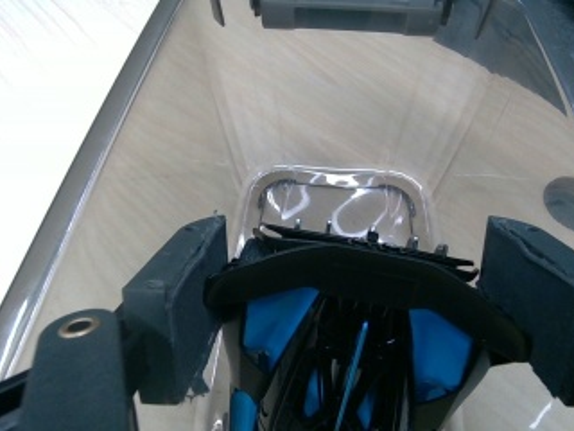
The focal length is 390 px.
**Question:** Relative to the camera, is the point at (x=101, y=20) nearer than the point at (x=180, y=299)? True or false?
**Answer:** False

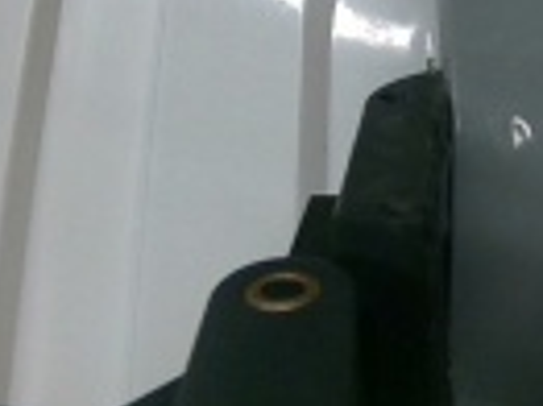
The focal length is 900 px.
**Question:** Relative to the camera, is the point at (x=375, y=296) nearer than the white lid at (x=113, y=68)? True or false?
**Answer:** True

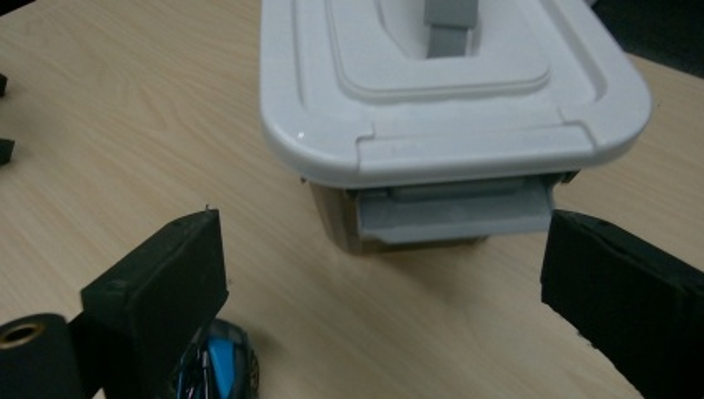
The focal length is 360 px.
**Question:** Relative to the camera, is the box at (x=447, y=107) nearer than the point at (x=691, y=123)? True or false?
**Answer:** True

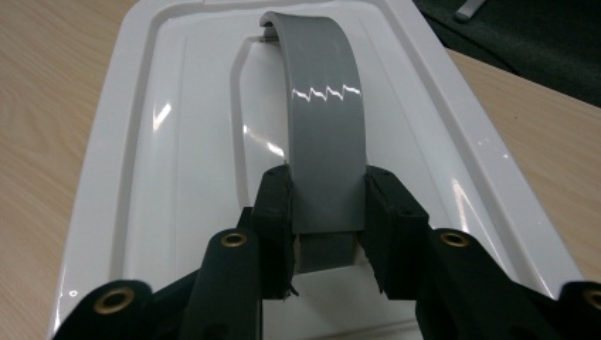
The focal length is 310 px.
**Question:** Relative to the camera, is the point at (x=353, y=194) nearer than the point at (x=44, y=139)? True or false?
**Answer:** True

